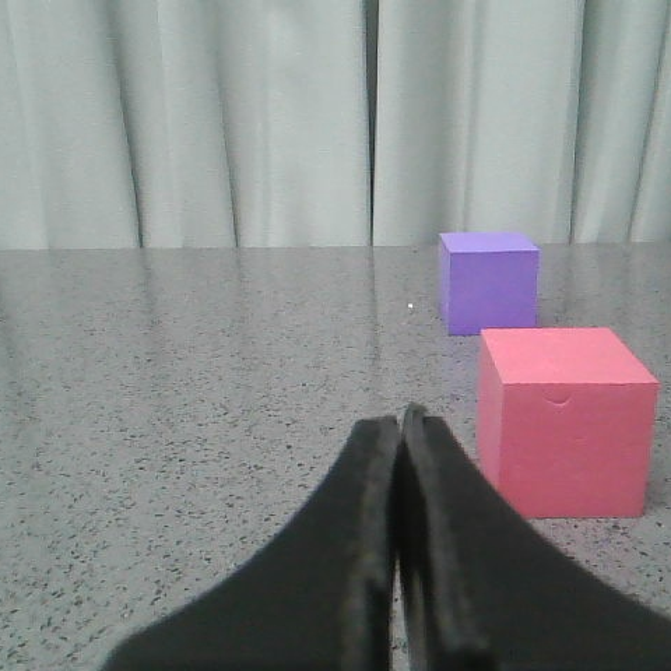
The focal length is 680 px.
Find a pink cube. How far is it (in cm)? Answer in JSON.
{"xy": [566, 397], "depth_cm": 26.1}
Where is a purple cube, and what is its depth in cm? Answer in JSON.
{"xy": [488, 269], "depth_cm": 45.8}
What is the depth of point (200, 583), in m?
0.245
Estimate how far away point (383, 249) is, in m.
0.715
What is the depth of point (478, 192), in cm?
71.7
